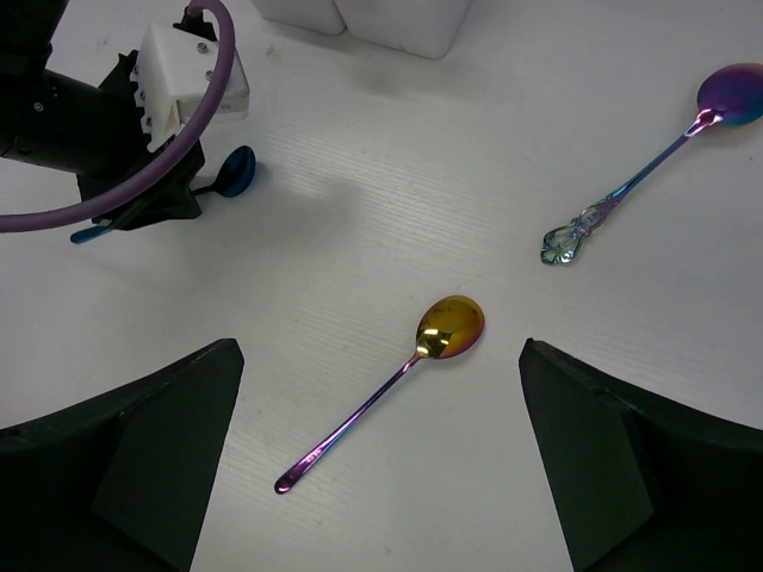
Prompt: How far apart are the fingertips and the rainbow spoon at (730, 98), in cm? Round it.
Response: 31 centimetres.

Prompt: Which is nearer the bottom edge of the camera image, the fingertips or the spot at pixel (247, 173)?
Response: The fingertips.

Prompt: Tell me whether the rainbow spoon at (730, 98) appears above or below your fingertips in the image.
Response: Above.

